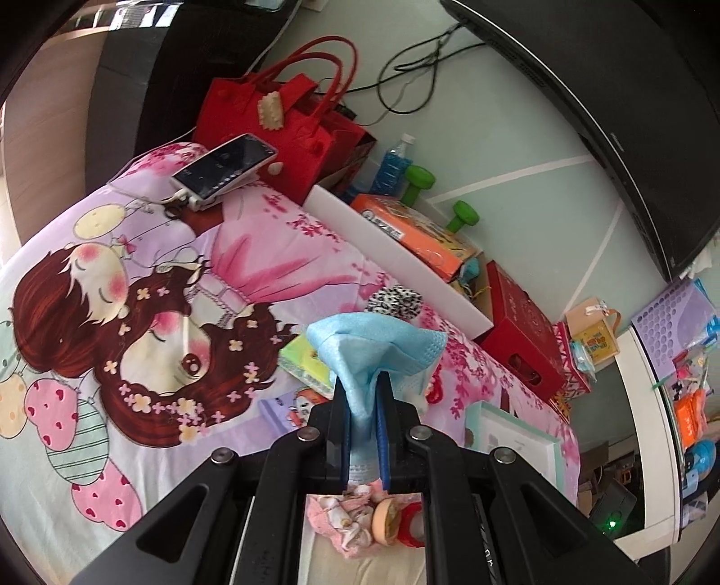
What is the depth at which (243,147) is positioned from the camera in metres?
0.352

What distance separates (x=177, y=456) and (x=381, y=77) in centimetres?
79.2

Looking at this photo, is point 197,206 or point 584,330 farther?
point 584,330

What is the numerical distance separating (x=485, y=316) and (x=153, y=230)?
21.39 inches

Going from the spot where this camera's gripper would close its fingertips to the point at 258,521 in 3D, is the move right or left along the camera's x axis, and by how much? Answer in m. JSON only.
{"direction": "left", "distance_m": 0.021}

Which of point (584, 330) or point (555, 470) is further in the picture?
point (584, 330)

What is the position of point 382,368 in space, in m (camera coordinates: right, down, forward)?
(0.010, 0.026, 0.118)

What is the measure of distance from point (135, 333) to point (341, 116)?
0.478m

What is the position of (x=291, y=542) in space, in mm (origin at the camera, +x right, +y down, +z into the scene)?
(-14, 47, 40)

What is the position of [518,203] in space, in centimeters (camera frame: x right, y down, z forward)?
(42.5, -28.4, 60.8)

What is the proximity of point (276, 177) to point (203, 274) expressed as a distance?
26.8 centimetres

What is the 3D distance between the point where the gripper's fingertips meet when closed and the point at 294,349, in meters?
0.138

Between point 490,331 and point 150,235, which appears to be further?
point 490,331

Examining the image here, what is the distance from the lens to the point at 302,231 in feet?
1.295

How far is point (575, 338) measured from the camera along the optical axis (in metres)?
0.673

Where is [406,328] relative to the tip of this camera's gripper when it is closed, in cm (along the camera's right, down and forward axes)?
(2.2, -2.6, -0.6)

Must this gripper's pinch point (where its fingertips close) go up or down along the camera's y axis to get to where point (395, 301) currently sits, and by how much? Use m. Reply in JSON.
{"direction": "up", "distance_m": 0.045}

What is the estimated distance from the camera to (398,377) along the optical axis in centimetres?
12.1

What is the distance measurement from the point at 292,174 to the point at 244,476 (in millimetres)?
470

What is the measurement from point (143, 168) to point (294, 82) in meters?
0.284

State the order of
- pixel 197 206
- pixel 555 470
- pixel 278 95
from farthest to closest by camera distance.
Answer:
1. pixel 555 470
2. pixel 278 95
3. pixel 197 206

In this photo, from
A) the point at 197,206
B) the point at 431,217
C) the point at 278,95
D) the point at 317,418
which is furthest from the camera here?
the point at 431,217

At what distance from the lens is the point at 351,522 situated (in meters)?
0.183

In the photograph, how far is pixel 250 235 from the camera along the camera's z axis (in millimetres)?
332

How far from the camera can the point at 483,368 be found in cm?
45.7

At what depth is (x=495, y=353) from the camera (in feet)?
1.881

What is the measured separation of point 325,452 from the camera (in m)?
0.076
